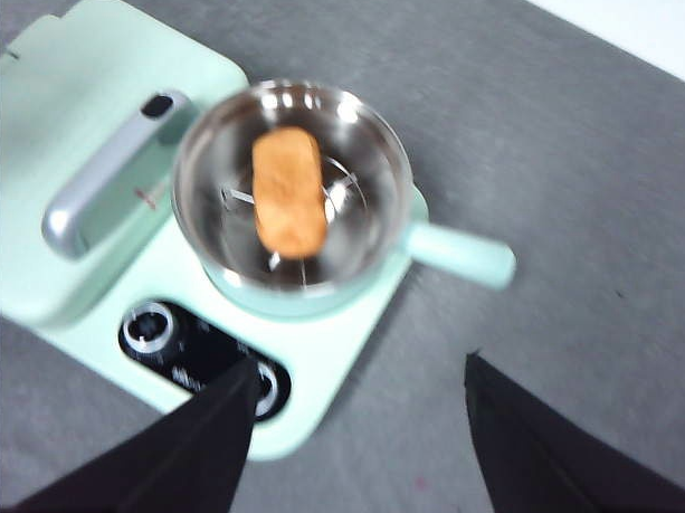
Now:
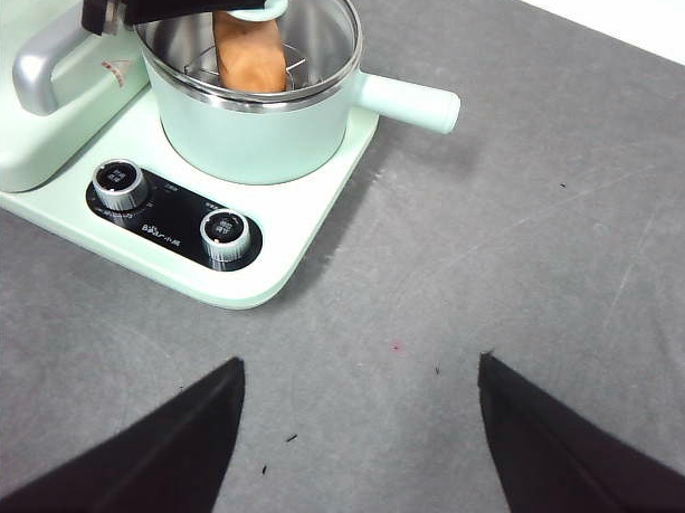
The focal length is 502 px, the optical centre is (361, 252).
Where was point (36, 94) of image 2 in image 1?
[65, 245]
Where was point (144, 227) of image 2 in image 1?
[174, 370]
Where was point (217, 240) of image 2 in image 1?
hidden
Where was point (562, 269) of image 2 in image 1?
[604, 400]
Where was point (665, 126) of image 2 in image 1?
out of view
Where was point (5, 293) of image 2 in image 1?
[43, 408]
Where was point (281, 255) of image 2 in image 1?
[309, 408]
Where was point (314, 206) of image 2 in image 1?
[347, 347]
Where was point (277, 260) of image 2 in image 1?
[305, 414]
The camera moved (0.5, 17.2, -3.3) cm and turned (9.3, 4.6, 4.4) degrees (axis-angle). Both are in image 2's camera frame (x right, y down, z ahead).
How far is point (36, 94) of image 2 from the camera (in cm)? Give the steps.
Same point in image 1: (65, 245)
Lens distortion: small
Corrected for the turn = (65, 245) rotated by (-9.3, -4.6, -4.4) degrees = (6, 355)
Parallax in y = 355 - 94 = 261 px
Pixels from centre = 355 - 252 = 103 px
Depth = (focal length * move down - pixels from centre * move ahead) / parallax = (502 * 17.2 - 103 * (-3.3)) / 261 = (8634.4 - (-339.9)) / 261 = 8974.3 / 261 = 34.4 cm
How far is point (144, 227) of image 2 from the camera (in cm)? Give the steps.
Same point in image 1: (174, 370)
Lens distortion: small
Corrected for the turn = (174, 370) rotated by (-9.3, -4.6, -4.4) degrees = (128, 483)
Parallax in y = 483 - 227 = 256 px
Pixels from centre = 483 - 252 = 231 px
Depth = (focal length * move down - pixels from centre * move ahead) / parallax = (502 * 17.2 - 231 * (-3.3)) / 256 = (8634.4 - (-762.3)) / 256 = 9396.7 / 256 = 36.7 cm
